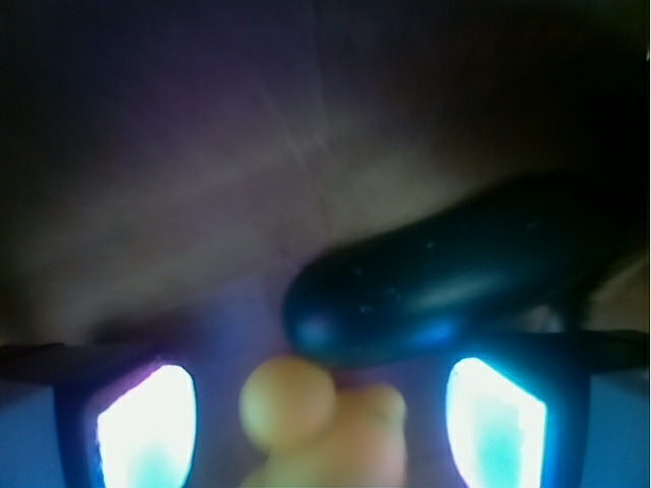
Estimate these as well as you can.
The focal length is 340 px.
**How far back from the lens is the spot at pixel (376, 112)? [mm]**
Around 74 mm.

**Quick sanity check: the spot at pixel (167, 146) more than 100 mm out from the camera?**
No.

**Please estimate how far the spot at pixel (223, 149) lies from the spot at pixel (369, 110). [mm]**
Around 34 mm.

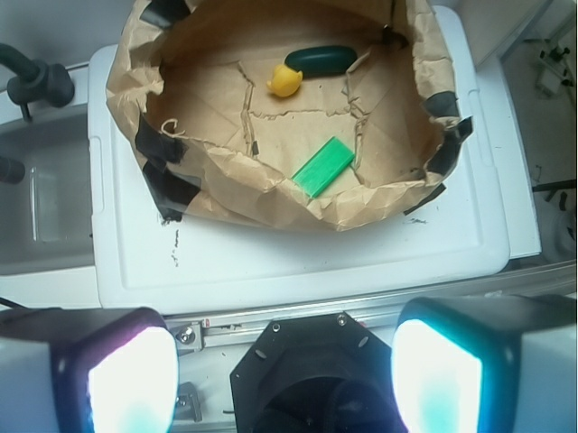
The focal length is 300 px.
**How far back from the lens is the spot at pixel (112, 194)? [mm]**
Around 310 mm.

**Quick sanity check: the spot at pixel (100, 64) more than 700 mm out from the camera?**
No.

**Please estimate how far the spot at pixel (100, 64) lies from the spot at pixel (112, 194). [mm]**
Around 156 mm.

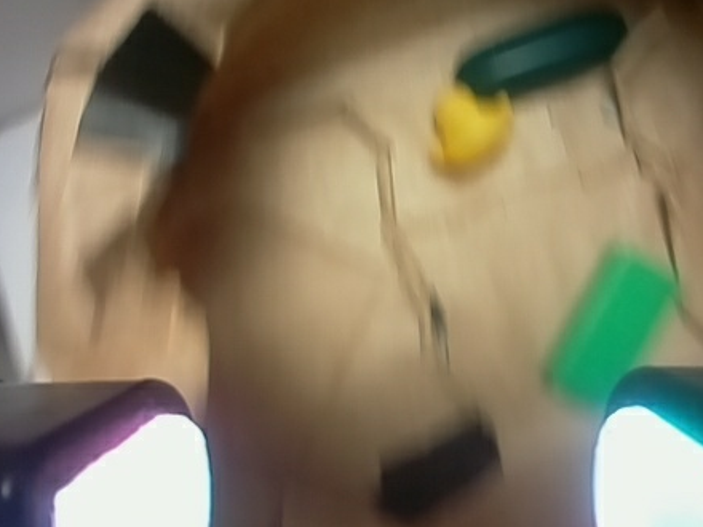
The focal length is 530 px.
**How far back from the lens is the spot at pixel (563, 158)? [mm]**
Around 217 mm.

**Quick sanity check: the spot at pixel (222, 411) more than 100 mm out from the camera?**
Yes.

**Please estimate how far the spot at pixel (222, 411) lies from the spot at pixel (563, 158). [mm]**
Around 183 mm.

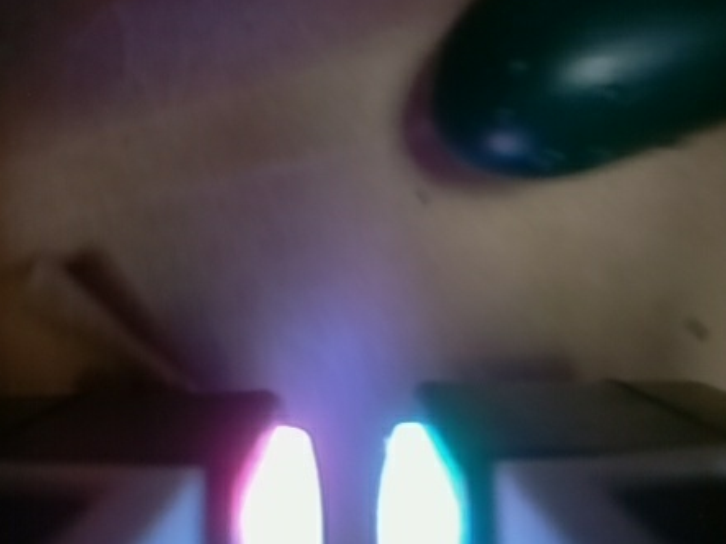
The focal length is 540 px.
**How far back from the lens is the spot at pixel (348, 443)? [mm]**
Around 85 mm.

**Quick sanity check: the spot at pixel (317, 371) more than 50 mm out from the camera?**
Yes.

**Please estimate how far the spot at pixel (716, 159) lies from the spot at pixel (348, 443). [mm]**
Around 74 mm.

